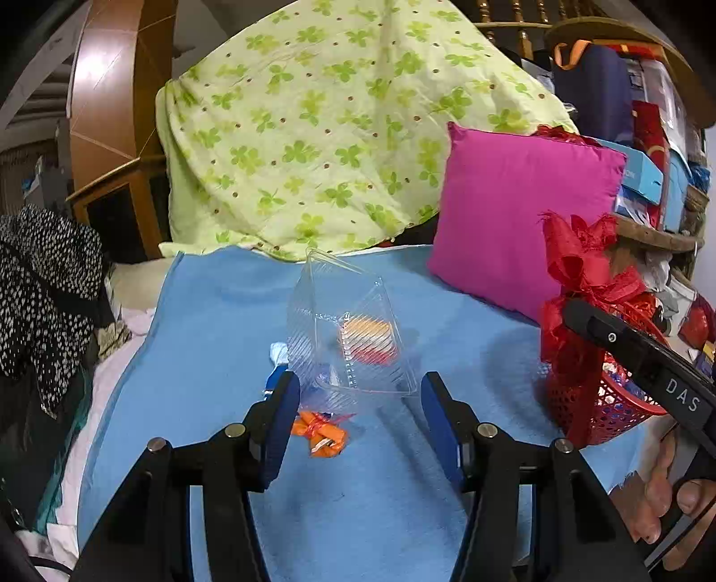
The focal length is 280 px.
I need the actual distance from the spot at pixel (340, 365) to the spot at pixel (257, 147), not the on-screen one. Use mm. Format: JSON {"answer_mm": 988}
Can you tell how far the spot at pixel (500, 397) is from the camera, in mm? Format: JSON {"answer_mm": 340}
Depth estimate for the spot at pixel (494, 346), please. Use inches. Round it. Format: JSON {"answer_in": 17}
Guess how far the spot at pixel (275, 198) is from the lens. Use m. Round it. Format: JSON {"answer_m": 0.88}
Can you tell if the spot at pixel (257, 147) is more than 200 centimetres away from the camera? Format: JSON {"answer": false}
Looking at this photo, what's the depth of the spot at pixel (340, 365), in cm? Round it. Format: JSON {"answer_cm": 16}
